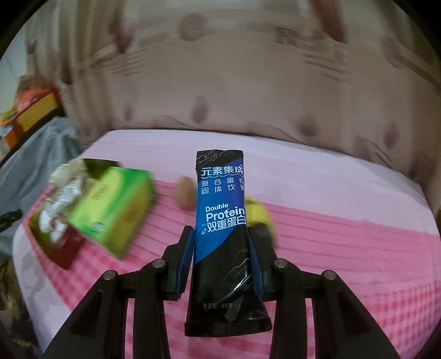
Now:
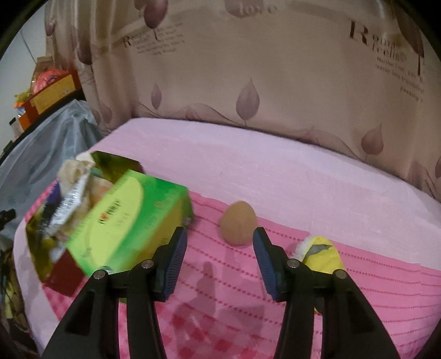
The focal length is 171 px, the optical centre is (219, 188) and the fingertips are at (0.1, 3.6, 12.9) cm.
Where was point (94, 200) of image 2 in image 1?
[87, 190]
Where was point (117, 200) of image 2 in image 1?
[104, 184]
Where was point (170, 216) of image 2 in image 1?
[139, 192]
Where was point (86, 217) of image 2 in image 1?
[82, 199]
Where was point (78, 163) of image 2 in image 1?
[71, 166]
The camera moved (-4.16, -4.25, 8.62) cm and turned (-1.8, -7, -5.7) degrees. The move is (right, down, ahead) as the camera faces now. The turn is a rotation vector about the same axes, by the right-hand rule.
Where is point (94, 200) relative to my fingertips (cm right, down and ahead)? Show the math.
In image 1: (87, 190)
Lens distortion: too large to triangulate
Depth by eye: about 19.1 cm
Right of the camera: about -17.4 cm
Down from the camera: about 1.7 cm
From the fingertips = (right, down, depth) - fingertips = (-17.4, 1.7, 19.1) - (0.1, 3.6, 12.9) = (-17.5, -1.9, 6.2) cm
Would the fingertips close on that exact spot? no
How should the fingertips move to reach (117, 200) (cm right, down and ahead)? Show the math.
In image 1: (104, 184)
Lens distortion: too large to triangulate
Depth by eye: about 16.0 cm
Right of the camera: about -11.0 cm
Down from the camera: about 1.3 cm
From the fingertips = (right, down, depth) - fingertips = (-11.0, 1.3, 16.0) - (0.1, 3.6, 12.9) = (-11.1, -2.3, 3.1) cm
Would the fingertips close on that exact spot? no
